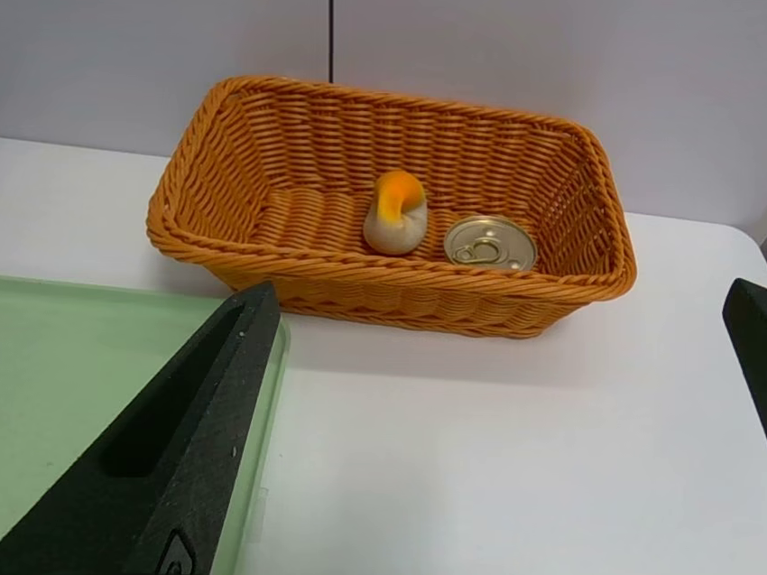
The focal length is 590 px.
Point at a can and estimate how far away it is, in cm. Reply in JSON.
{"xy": [490, 242], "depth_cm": 42.4}
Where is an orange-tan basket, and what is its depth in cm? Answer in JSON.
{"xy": [289, 145], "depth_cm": 46.6}
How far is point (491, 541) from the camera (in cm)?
32.8
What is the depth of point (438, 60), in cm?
44.2
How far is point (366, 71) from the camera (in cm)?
44.7
